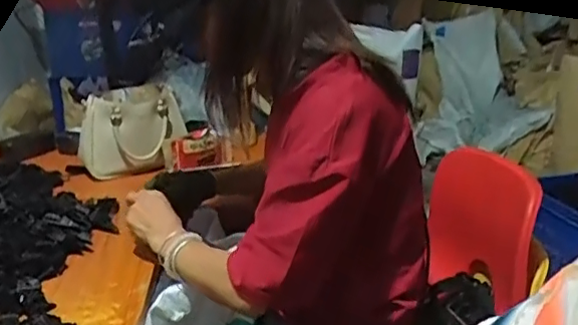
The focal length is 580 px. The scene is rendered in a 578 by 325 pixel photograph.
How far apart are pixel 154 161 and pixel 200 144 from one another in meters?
0.107

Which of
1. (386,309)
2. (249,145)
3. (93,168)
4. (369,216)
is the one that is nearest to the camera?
(369,216)

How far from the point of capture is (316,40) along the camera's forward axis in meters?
0.808

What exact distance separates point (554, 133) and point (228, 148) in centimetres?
182.2

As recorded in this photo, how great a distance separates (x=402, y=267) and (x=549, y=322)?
0.578m

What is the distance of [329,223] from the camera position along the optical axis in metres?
0.730

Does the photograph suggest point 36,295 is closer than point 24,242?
Yes

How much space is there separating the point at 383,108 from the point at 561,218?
1.352 metres

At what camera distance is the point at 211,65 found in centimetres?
83.7

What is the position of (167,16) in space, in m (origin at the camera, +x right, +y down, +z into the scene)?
(-0.159, -0.190, 0.752)

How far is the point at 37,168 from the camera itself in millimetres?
1286

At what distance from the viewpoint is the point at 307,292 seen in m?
0.770

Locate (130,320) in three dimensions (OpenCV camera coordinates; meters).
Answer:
(-0.200, 0.200, 0.731)

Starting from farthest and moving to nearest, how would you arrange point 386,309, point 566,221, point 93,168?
point 566,221 → point 93,168 → point 386,309

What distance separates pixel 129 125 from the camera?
47.78 inches

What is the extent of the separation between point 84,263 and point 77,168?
0.442 m

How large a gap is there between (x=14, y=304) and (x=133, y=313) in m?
0.157

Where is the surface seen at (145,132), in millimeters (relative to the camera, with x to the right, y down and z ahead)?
(-309, -64, 1239)

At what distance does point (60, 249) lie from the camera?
2.871 feet

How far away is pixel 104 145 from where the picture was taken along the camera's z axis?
3.956ft

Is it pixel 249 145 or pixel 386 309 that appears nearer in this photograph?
pixel 386 309

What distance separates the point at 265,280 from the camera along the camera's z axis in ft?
2.296

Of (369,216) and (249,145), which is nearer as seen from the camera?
(369,216)
